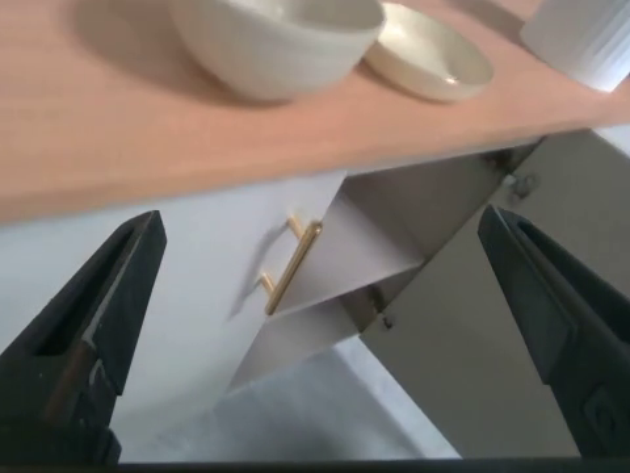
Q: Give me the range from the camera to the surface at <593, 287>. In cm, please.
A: It's about 9.6cm away.
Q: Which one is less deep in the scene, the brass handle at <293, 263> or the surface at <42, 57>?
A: The surface at <42, 57> is closer to the camera.
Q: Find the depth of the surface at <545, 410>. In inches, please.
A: Its depth is about 29.2in.
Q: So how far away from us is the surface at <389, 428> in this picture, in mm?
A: 1008mm from the camera.
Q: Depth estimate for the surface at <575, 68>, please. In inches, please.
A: The surface at <575, 68> sits about 22.6in away.
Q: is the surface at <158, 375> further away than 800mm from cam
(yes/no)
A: no
